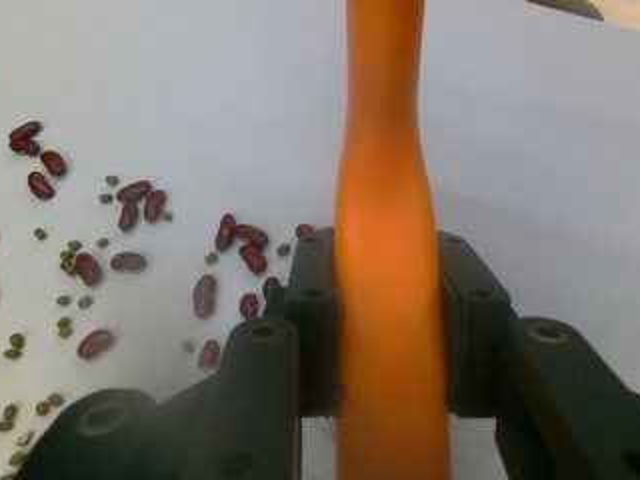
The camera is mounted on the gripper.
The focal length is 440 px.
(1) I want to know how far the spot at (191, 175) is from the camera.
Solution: 8.3 inches
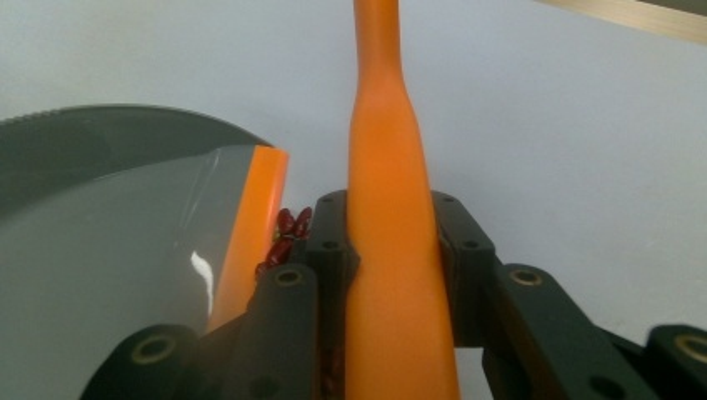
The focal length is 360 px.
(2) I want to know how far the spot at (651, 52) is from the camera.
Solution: 9.8 inches
